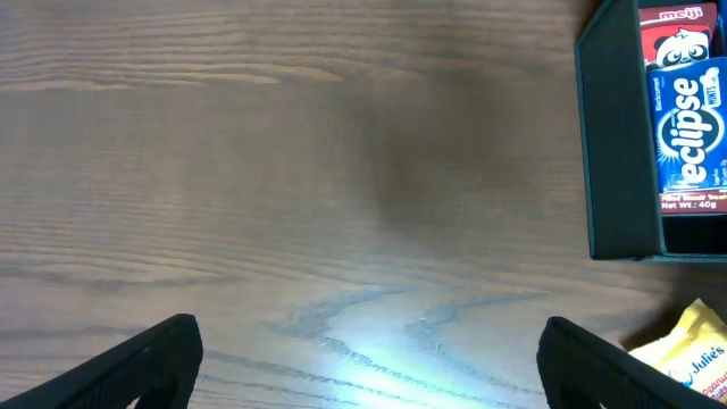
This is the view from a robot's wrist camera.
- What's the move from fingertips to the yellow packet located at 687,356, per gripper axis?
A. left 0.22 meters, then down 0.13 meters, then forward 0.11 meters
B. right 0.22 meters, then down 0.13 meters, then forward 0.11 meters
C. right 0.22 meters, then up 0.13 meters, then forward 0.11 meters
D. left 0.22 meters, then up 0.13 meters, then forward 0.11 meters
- B.
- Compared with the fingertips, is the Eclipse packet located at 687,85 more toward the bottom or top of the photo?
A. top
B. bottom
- A.
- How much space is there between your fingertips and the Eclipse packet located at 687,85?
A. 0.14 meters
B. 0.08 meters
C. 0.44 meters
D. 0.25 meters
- D.
